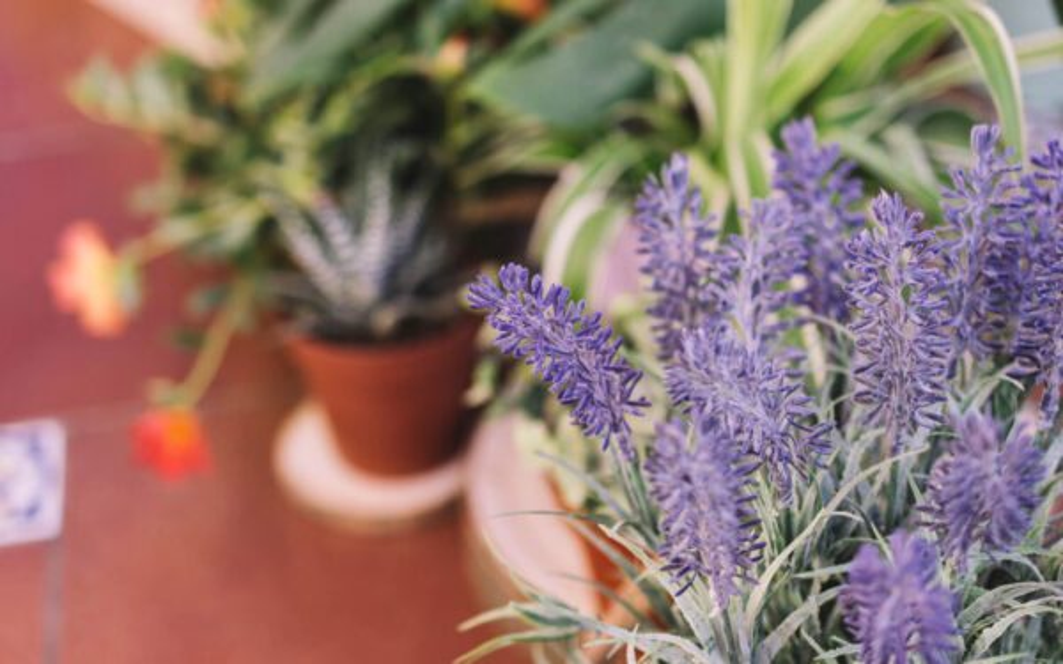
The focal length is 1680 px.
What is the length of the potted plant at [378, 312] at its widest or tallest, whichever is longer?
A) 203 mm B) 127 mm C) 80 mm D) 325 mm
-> A) 203 mm
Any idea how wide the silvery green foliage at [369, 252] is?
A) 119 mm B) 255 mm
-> A) 119 mm
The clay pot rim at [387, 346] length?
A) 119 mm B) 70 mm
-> A) 119 mm
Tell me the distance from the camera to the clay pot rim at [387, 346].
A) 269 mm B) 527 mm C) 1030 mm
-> C) 1030 mm
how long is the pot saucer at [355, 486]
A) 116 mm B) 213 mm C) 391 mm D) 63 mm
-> A) 116 mm
